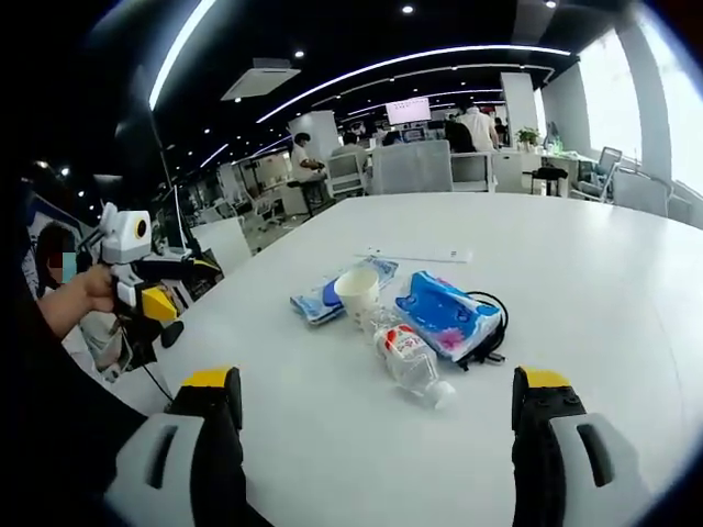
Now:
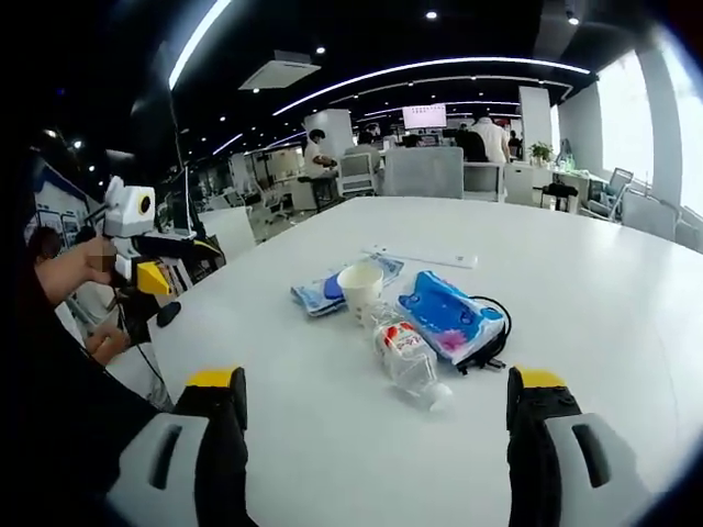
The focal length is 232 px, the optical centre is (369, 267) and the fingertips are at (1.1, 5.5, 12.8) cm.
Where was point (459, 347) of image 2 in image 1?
[458, 345]
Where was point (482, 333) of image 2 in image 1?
[480, 329]
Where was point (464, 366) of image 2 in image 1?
[464, 362]
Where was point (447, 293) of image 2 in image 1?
[442, 292]
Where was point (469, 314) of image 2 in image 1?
[465, 312]
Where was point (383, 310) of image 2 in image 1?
[382, 314]
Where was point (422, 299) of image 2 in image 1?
[418, 299]
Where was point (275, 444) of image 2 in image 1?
[280, 448]
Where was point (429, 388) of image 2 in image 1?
[432, 387]
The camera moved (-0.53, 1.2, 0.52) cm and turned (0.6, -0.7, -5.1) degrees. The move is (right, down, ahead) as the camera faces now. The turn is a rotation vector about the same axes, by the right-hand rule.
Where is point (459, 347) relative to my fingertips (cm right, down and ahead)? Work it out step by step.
In image 1: (458, 345)
Lens distortion: small
Corrected for the turn = (458, 345) rotated by (-0.6, 0.7, 5.1) degrees = (454, 356)
Parallax in y = 356 − 347 = 9 px, too small to triangulate
Estimated depth ≈ 26.2 cm
Right of the camera ≈ 11.2 cm
Down from the camera ≈ 10.0 cm
Offset = (right, down, depth) − fingertips = (11.2, 10.0, 26.2) − (1.1, 5.5, 12.8) = (10.1, 4.5, 13.4) cm
If I closed now, would that point be between the fingertips? no
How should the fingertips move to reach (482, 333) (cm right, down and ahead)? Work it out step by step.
In image 1: (480, 329)
Lens distortion: too large to triangulate
Estimated depth ≈ 25.5 cm
Right of the camera ≈ 14.0 cm
Down from the camera ≈ 8.2 cm
Offset = (right, down, depth) − fingertips = (14.0, 8.2, 25.5) − (1.1, 5.5, 12.8) = (12.9, 2.7, 12.7) cm
If I closed now, would that point be between the fingertips? no
